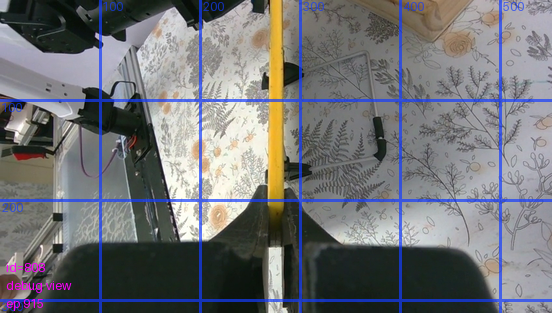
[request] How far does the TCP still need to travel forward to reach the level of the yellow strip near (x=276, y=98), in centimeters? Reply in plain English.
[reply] It's 1.2 cm.
